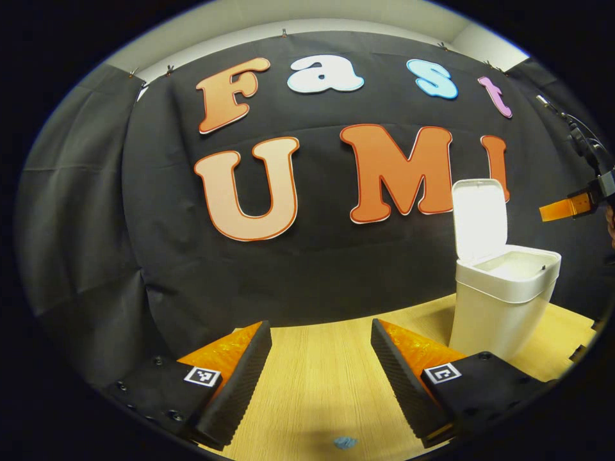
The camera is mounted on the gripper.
the point at [392, 152] observed depth ... 19.7 inches
camera range to the point at [391, 182] ... 20.6 inches
the point at [311, 317] camera distance ... 23.4 inches
depth margin the point at [156, 169] over the point at [228, 349] ... 15.8 inches
distance the point at [156, 169] to the point at [392, 152] ... 28.3 inches
estimated depth of the point at [446, 253] ... 21.5 inches
dist the point at [228, 349] to the point at [293, 121] ... 23.2 inches
